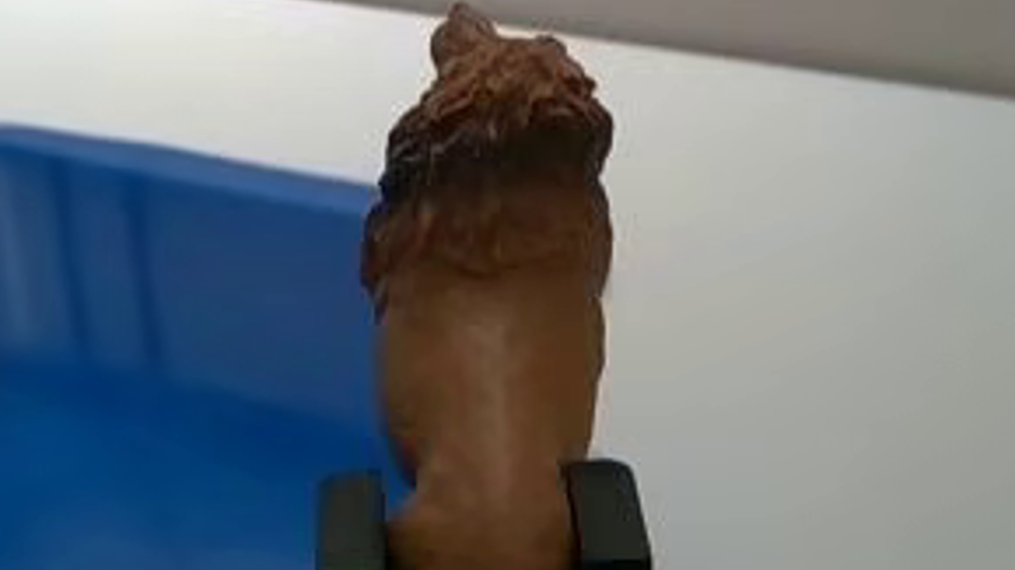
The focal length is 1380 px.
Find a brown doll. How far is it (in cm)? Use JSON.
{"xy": [498, 316], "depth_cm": 16.6}
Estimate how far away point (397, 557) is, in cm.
15.5
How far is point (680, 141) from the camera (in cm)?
51.4
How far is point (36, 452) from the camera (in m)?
0.361
